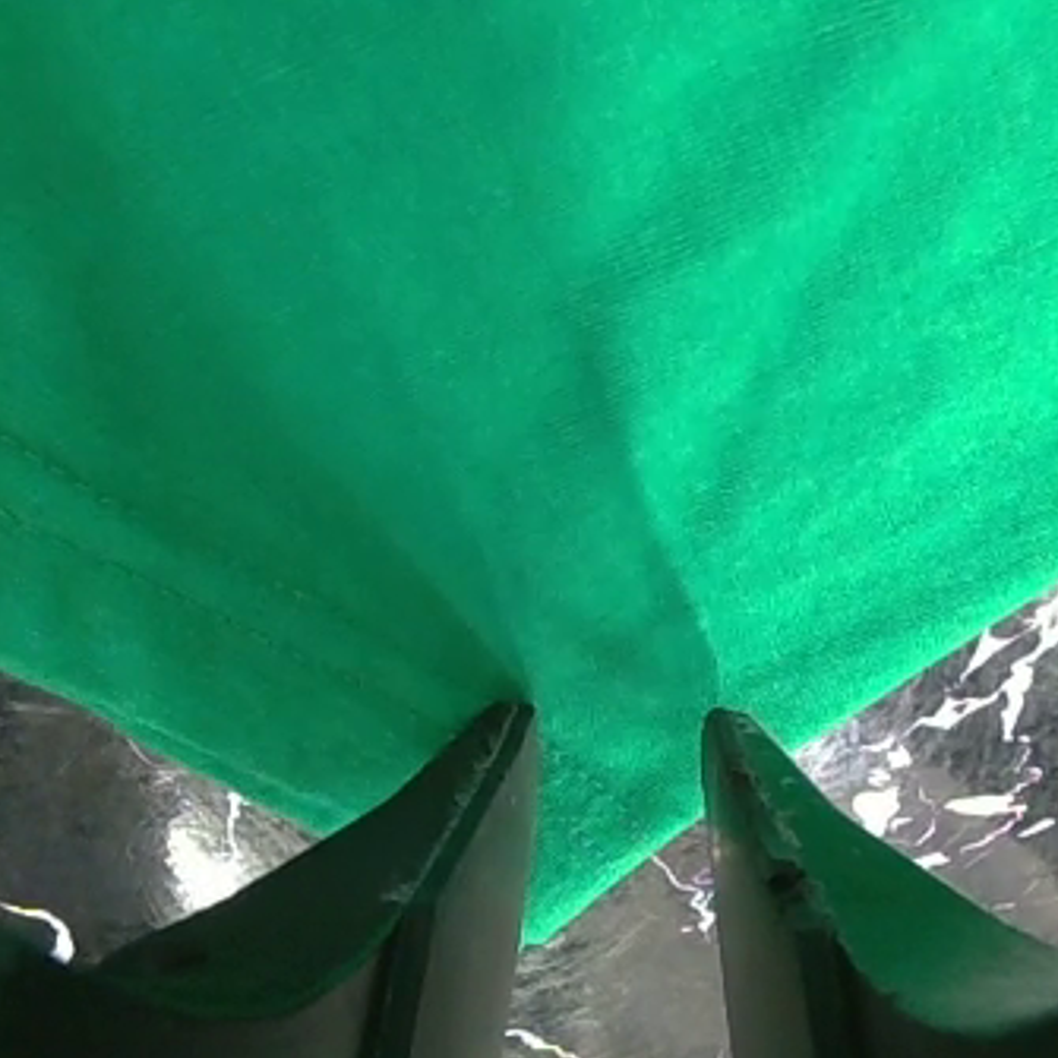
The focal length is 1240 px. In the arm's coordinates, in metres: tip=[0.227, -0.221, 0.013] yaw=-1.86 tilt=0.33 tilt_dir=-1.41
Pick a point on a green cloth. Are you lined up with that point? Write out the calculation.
Green cloth: pixel (292, 282)
Where the gripper would land: (608, 736)
Error right in the picture ≈ -0.027 m
Error up in the picture ≈ 0.062 m
Picture right, in the arm's axes = (cos(yaw), sin(yaw)) = (cos(-1.86), sin(-1.86)) = (-0.285, -0.958)
Picture up, in the arm's axes = (-sin(yaw), cos(yaw)) = (0.958, -0.285)
Move = error right · picture right + error up · picture up = -0.027 · (-0.285, -0.958) + 0.062 · (0.958, -0.285) = (0.067, 0.008) m
Target = tip + move = (0.227, -0.221) + (0.067, 0.008) = (0.294, -0.213) m
Distance to move = √(0.067² + 0.008²) = 0.067 m
Lined up (within 0.02 m)? 0.067 ≥ 0.02, so no
